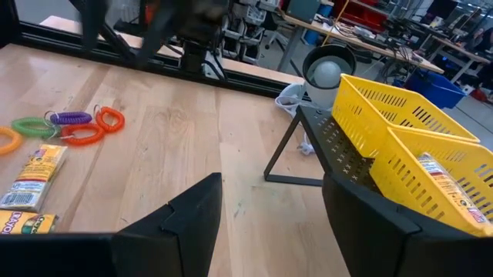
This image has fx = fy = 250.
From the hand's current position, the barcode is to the left.
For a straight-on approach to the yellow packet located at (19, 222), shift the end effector 0.242 metres left and 0.111 metres down.
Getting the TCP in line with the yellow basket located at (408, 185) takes 0.133 metres right and 0.060 metres down.
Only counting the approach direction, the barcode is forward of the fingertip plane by 0.130 metres.
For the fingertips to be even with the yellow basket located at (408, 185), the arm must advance 0.095 metres.
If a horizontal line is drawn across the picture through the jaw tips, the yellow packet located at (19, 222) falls below it.
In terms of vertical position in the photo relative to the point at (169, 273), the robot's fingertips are further up.
